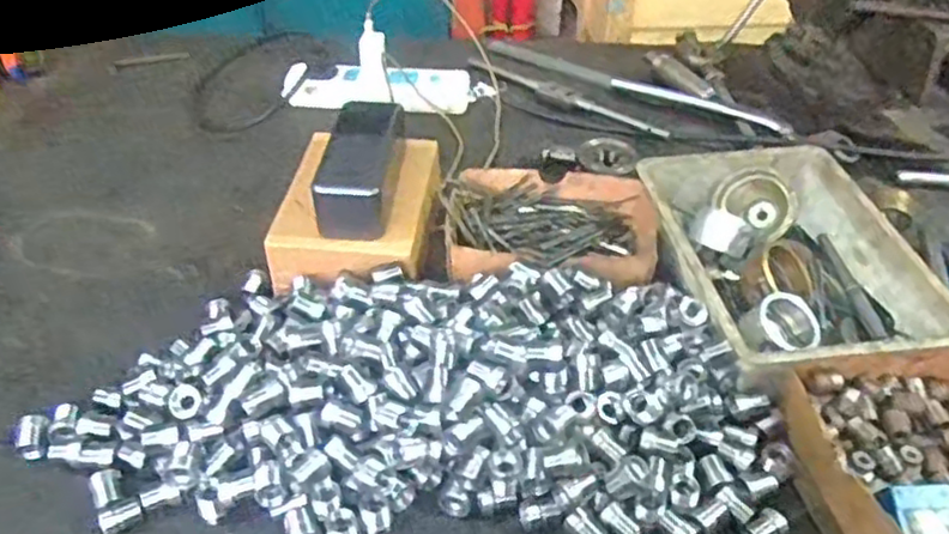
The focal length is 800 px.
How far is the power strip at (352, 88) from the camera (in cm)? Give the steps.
Edges: (283, 86), (477, 94)
Real size ≈ 21.8 cm
Size in pixels = √((477 − 283)² + (94 − 86)²) = 194 px
Distance from the camera = focal length × real size / size in pixels = 800 × 21.8 / 194 = 89.9 cm
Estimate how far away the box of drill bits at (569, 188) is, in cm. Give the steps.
Edges: (445, 246), (658, 253)
Real size ≈ 18.1 cm
Size in pixels = √((658 − 445)² + (253 − 246)²) = 213 px
Distance from the camera = focal length × real size / size in pixels = 800 × 18.1 / 213 = 68.0 cm
